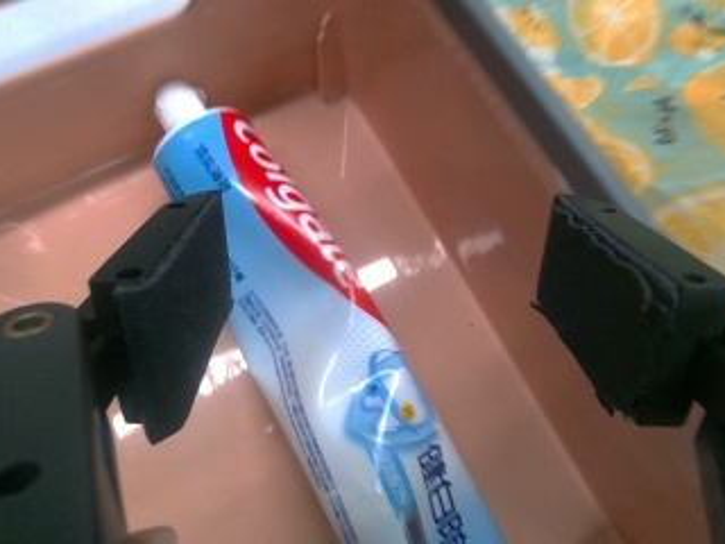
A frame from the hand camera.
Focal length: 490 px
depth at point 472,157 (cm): 14.9
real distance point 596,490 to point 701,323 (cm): 11.1
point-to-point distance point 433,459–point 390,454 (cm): 1.3
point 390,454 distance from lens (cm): 14.0
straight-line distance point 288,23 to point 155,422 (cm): 14.8
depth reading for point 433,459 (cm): 14.3
